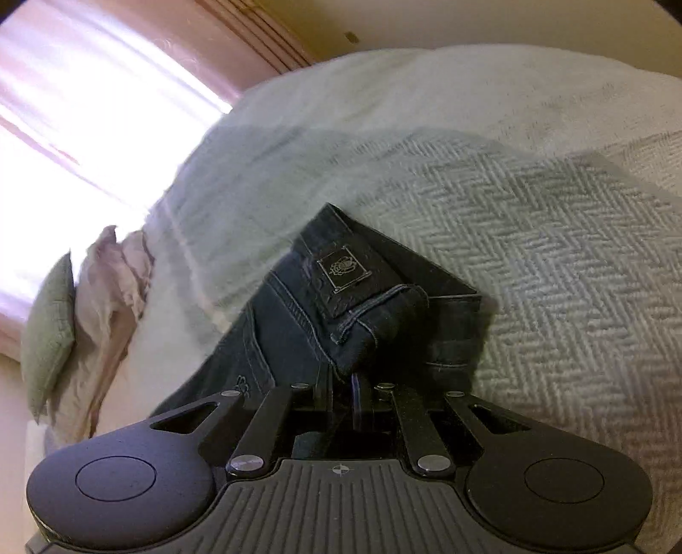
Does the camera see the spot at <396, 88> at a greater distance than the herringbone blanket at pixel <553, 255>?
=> Yes
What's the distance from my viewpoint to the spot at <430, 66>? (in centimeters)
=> The spot at <430, 66> lies at roughly 34.0 centimeters from the camera.
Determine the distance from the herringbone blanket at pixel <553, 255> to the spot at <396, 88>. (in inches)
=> Straight-line distance, the herringbone blanket at pixel <553, 255> to the spot at <396, 88>: 13.0 inches.
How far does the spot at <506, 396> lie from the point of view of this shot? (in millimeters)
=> The spot at <506, 396> appears at a camera distance of 153 millimeters.
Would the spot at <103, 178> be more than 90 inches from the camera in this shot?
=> No
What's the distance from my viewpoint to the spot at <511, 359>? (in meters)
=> In this image, the depth of the spot at <511, 359> is roughly 0.160 meters.
